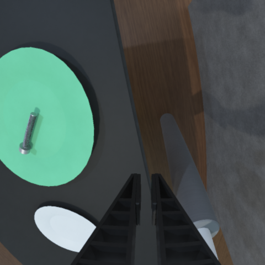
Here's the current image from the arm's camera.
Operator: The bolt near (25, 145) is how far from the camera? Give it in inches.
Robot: Depth: 10.9 in.
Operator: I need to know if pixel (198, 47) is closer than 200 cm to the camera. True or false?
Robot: true
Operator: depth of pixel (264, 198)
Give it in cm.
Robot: Approximately 41.2 cm.
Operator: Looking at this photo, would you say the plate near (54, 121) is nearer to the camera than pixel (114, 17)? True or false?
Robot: false
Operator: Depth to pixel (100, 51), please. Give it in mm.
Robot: Approximately 232 mm.
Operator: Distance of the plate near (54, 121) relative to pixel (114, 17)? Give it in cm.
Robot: It comes to 18.4 cm.
